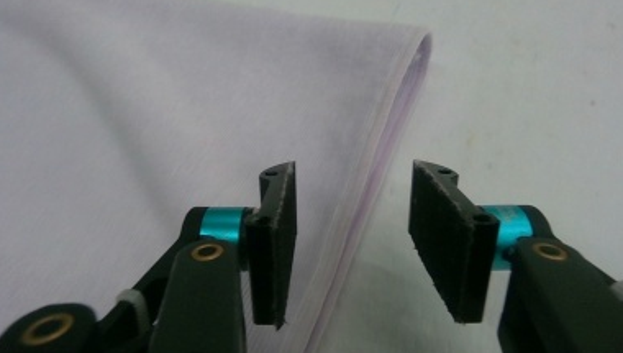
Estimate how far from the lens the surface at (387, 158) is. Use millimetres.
approx. 137 mm

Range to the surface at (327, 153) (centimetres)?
approx. 14.2 cm

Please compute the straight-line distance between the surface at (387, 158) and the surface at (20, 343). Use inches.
approx. 4.6 in

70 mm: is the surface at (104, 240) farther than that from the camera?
yep

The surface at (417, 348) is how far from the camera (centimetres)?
approx. 10.2 cm

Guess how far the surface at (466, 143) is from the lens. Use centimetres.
approx. 13.9 cm

